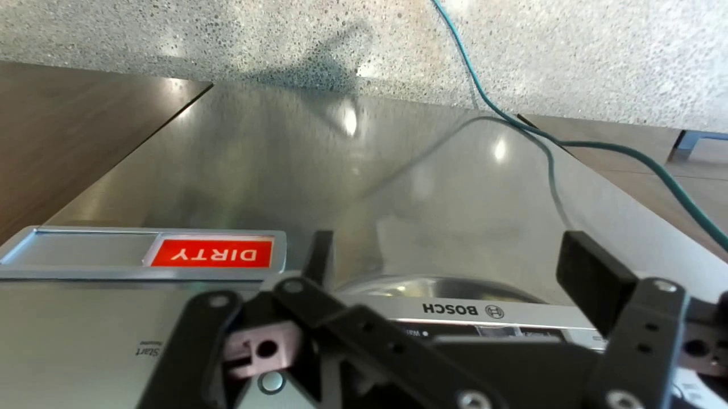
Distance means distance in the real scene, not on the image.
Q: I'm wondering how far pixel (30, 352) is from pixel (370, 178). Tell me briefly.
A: It's about 33.4 cm.
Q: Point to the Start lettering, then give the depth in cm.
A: (149, 347), 21.3 cm
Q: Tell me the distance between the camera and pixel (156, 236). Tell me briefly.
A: The camera is 30.0 cm from pixel (156, 236).
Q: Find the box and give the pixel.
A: I don't see any box in this image.
